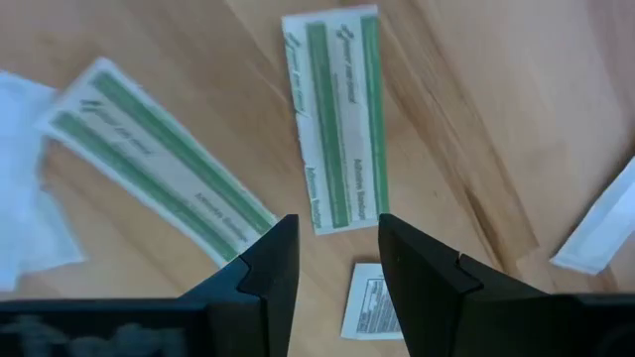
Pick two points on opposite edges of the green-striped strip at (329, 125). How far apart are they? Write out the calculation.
Real span ≈ 8.3 cm
Opposite edges: (315, 23), (343, 227)
Span in pixels = √((343 - 315)² + (227 - 23)²) = 206 px
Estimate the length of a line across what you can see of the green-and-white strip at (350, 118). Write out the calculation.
Real span ≈ 3.4 cm
Opposite edges: (297, 125), (382, 115)
Span in pixels = √((382 - 297)² + (125 - 115)²) = 86 px
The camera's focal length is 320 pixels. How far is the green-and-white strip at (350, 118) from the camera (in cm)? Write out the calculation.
Distance = focal length × real span / span in pixels = 320 × 3.4 / 86 = 12.7 cm
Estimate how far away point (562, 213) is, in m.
0.156
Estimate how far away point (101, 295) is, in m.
0.143
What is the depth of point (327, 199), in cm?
13.9
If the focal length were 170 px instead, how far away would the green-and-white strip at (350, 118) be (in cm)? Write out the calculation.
Distance = focal length × real span / span in pixels = 170 × 3.4 / 86 = 6.7 cm
